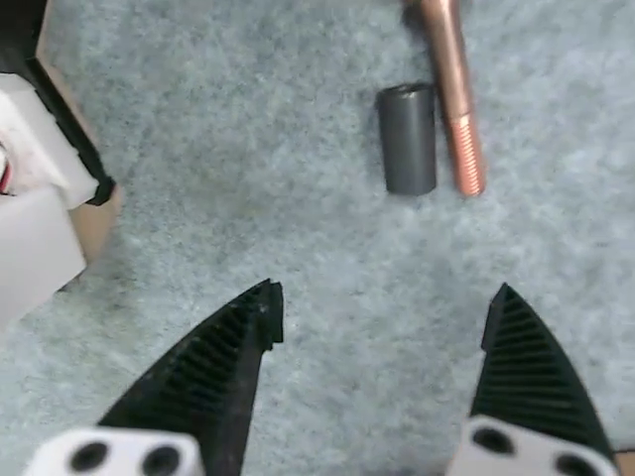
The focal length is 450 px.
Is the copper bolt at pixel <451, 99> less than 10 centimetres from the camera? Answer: no
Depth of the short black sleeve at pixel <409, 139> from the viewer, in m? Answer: 0.156 metres
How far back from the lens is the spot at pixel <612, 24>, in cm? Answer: 13.8 centimetres
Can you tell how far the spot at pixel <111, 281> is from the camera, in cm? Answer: 22.3 centimetres
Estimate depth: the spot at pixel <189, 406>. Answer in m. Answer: 0.088 metres
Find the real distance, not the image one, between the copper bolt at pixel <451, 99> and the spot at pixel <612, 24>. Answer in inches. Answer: 2.0 inches
